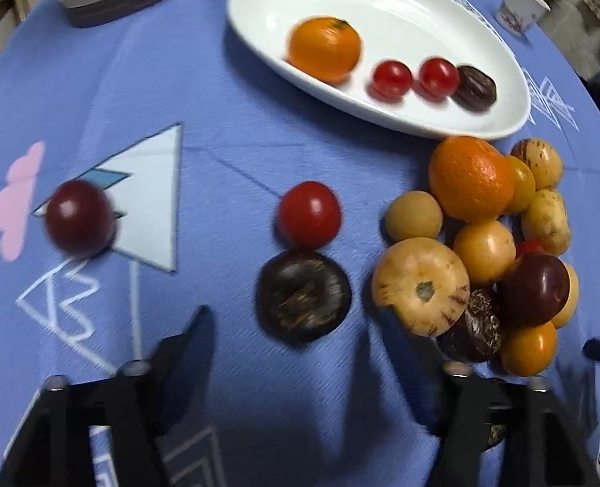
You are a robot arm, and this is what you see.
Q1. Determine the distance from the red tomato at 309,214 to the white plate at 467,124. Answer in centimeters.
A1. Close to 14.6 cm.

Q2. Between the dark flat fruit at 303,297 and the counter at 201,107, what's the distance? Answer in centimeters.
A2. They're about 13.3 cm apart.

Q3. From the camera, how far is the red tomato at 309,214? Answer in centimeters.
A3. About 12.7 cm from the camera.

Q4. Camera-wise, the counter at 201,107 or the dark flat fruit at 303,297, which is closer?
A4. The closer one is the dark flat fruit.

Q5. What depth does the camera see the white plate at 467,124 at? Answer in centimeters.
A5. Estimated at 17.7 cm.

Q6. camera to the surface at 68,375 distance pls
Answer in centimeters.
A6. 11.3 cm, roughly.

